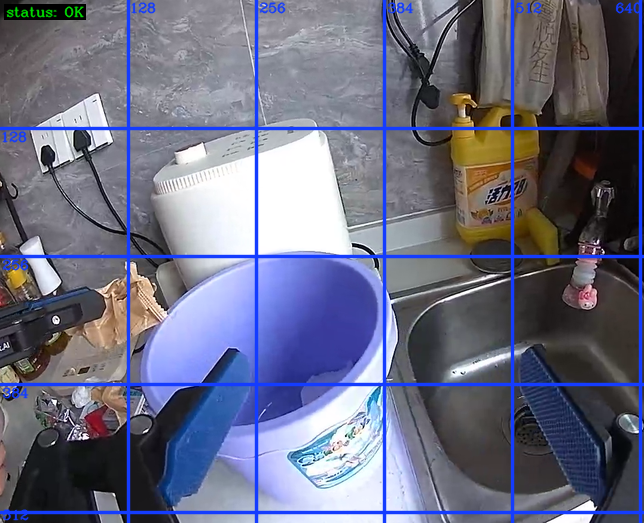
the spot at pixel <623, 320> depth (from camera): 15.6 inches
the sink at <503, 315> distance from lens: 19.9 inches
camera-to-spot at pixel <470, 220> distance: 21.0 inches
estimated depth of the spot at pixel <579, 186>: 19.9 inches
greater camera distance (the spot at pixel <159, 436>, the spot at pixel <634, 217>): The spot at pixel <634, 217>
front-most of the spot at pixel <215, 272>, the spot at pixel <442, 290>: The spot at pixel <215, 272>
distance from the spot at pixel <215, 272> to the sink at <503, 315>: 16.3 inches
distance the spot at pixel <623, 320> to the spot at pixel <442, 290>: 11.2 inches
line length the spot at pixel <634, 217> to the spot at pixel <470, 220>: 10.5 inches
